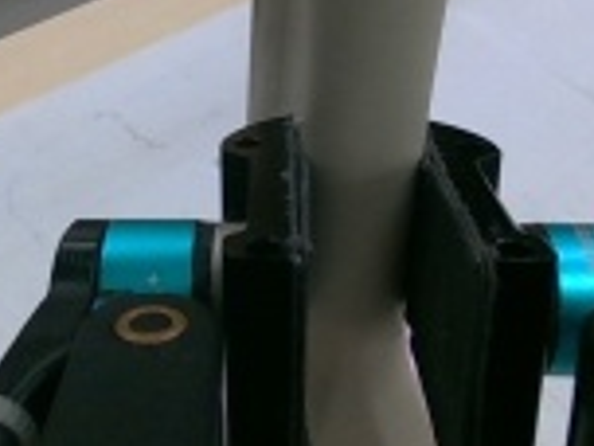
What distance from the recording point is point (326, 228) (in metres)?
0.104

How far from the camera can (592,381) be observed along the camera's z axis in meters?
0.073

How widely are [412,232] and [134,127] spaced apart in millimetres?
329

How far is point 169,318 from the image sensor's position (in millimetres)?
73

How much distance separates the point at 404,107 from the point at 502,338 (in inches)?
1.14

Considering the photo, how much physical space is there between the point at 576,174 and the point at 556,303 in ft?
1.181

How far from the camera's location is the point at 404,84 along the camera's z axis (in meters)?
0.094

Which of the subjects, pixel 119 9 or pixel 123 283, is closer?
pixel 123 283

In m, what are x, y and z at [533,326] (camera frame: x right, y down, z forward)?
(0.022, 0.009, 0.080)

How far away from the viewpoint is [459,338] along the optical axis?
8.5 centimetres

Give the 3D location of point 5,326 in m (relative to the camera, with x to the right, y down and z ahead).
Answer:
(-0.117, 0.041, 0.342)

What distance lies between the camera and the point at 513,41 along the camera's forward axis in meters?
0.485

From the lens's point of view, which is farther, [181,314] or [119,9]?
[119,9]

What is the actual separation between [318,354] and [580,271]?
0.133ft

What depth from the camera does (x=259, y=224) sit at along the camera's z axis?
0.082m

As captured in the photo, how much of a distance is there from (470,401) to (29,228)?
32.1 centimetres

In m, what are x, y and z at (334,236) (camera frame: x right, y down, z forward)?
(0.004, 0.001, 0.104)

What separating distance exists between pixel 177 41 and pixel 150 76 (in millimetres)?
33

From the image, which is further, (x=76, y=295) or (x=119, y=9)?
(x=119, y=9)

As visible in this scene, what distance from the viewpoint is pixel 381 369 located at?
114 mm

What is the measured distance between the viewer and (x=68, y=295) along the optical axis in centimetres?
8.2
